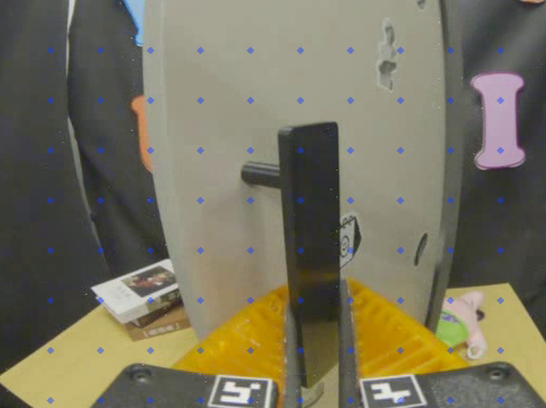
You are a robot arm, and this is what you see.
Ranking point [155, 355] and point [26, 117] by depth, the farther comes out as point [26, 117].
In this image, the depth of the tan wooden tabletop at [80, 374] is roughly 58.8cm.
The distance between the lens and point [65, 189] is 112.1cm.
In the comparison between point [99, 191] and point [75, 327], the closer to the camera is point [75, 327].
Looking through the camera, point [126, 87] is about 105.7cm away.
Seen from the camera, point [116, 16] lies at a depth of 99.3cm.
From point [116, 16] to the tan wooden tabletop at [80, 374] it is 125.6cm.
